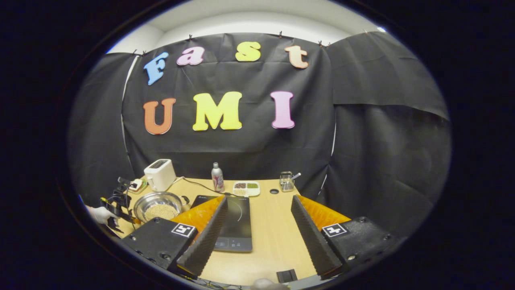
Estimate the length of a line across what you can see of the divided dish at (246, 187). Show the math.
True span ≈ 16.0 cm
Edge pixels: (233, 189), (260, 189)
Span in the image = 260 - 233 = 27 px
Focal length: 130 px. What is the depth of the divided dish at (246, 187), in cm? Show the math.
Depth = focal length × true span / span in the image = 130 × 16.0 / 27 = 77.0 cm
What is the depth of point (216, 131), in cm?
83.5
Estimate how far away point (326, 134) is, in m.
0.857
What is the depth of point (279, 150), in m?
0.894
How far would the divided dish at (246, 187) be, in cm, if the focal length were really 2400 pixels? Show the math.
Depth = focal length × true span / span in the image = 2400 × 16.0 / 27 = 1422.2 cm
